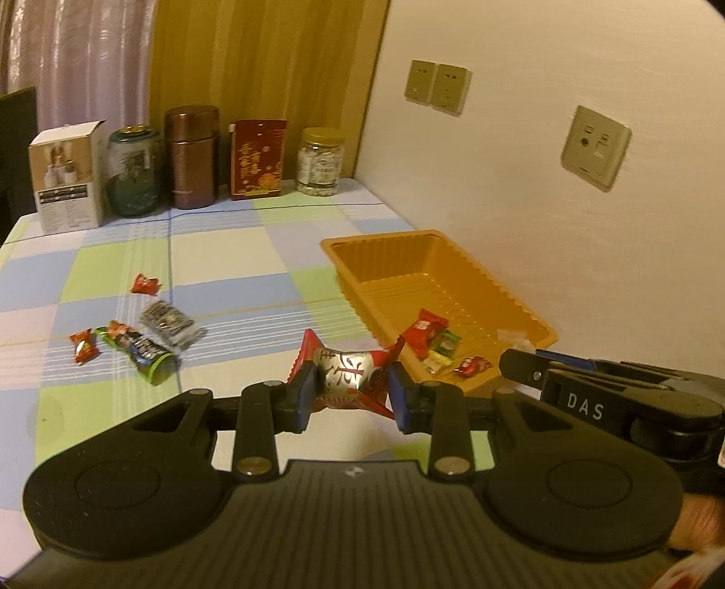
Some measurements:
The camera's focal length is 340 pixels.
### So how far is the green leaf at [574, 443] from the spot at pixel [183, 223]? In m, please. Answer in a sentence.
I don't see the green leaf anywhere in the frame.

### I want the one farther from the camera, the spot at pixel [334, 151] or the brown canister. Answer in a sentence.
The more distant is the spot at pixel [334, 151].

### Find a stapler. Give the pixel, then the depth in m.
This image doesn't seem to have a stapler in it.

### How far does the camera sit from the spot at pixel [503, 134]? In m, please. Answer in a sentence.
The spot at pixel [503, 134] sits about 0.447 meters away.

### Locate the red box and estimate the distance from the camera (m).
[258, 159], 0.617 meters

